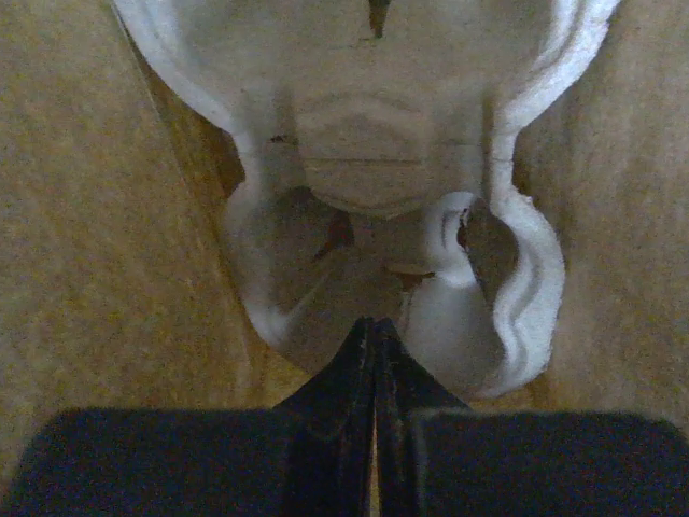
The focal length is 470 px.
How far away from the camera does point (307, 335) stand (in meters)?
0.170

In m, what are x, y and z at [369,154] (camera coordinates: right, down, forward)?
(0.007, -0.026, 0.119)

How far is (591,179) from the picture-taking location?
0.372ft

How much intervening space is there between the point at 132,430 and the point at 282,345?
0.442ft

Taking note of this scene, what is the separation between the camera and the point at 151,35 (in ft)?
0.357

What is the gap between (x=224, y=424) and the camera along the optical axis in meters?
0.033

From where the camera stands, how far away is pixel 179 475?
31 millimetres

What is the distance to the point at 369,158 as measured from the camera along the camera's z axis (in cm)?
11.9

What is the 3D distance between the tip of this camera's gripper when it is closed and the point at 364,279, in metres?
0.035

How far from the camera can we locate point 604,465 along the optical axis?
0.097ft

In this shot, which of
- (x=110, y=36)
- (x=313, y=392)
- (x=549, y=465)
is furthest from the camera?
(x=110, y=36)

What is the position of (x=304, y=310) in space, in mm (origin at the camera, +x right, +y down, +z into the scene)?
(-14, 19, 171)

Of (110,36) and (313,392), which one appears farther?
(110,36)

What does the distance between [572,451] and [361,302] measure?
0.150 m

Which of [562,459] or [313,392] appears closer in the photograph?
[562,459]

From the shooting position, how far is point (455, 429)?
32 mm

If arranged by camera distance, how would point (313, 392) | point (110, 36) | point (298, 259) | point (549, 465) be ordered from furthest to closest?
point (298, 259)
point (110, 36)
point (313, 392)
point (549, 465)

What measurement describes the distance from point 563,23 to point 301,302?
0.117m

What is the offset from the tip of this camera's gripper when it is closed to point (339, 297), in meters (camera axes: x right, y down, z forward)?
(-0.012, -0.005, 0.028)

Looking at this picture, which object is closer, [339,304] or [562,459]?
[562,459]

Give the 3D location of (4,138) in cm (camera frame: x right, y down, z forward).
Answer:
(-5.6, -2.0, 8.0)

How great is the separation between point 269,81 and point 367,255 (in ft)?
0.266

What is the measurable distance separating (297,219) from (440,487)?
12.9cm

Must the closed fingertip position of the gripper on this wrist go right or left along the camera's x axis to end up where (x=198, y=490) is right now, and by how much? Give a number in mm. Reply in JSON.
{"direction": "left", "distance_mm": 20}

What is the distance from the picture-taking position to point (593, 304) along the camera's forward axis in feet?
0.393

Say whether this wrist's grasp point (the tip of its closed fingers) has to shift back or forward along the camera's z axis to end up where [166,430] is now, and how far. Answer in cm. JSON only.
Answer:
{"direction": "back", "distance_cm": 11.5}
